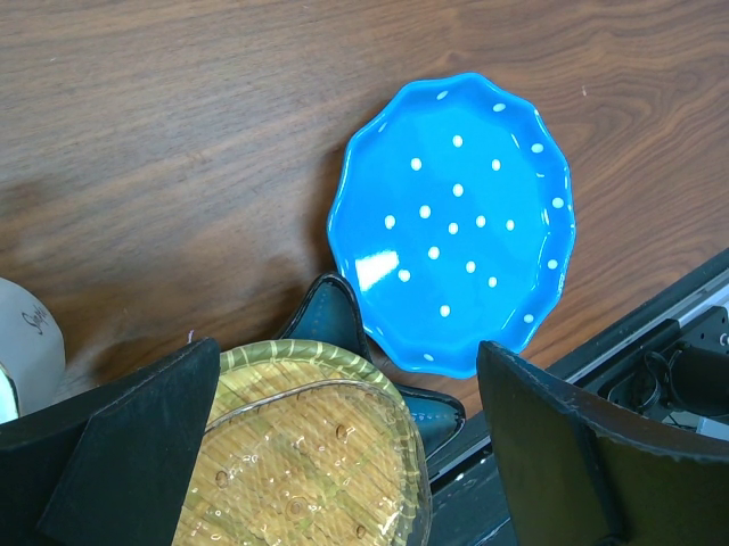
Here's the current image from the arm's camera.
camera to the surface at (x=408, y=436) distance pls approx. 25.7 cm
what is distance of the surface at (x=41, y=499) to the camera approx. 6.7 cm
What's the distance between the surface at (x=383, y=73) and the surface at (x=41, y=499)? approx. 27.3 cm
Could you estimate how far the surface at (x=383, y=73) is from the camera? approx. 27.8 cm
